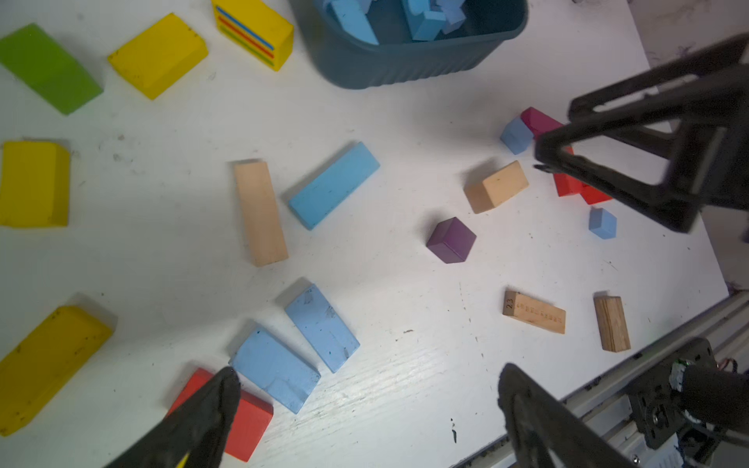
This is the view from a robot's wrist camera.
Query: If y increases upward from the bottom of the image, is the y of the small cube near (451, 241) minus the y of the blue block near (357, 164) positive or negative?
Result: Negative
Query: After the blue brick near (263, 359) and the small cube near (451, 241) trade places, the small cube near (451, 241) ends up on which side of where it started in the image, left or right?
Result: Left
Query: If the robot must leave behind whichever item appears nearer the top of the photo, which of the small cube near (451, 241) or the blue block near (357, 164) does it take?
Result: The small cube
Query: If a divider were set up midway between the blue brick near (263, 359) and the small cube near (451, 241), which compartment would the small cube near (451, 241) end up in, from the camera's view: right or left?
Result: Right
